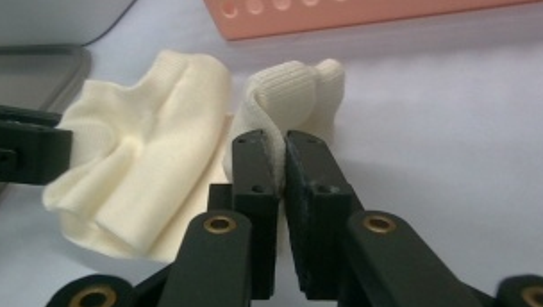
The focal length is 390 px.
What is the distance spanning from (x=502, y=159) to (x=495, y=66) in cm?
4.7

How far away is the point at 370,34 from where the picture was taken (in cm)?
19.7

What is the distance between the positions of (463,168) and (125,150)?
128mm

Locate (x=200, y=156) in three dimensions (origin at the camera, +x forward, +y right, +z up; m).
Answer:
(0.147, -0.027, -0.001)

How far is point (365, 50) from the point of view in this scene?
19.1cm

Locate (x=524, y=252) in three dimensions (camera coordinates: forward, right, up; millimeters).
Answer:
(119, 73, -29)

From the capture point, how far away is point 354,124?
165mm

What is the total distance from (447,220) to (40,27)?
287mm

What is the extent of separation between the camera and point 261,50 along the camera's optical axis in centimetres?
21.5

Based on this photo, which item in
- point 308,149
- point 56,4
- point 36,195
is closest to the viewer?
point 308,149

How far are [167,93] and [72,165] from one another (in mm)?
50

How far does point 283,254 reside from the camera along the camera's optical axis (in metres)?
0.125

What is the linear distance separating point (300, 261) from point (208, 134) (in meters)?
0.084

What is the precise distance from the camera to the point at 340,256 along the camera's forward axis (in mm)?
77

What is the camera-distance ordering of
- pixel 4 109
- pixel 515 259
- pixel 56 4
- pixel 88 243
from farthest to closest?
1. pixel 56 4
2. pixel 4 109
3. pixel 88 243
4. pixel 515 259

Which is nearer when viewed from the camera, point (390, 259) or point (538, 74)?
point (390, 259)

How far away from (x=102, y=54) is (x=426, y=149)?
223 mm

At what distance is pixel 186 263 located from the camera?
0.200 ft

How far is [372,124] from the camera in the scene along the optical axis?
0.534 ft

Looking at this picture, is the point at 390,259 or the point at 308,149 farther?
the point at 308,149

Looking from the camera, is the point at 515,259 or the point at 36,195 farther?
the point at 36,195

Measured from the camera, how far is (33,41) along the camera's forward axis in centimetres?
28.6

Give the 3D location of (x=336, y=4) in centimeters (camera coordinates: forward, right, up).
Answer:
(19.4, 3.2, 7.5)
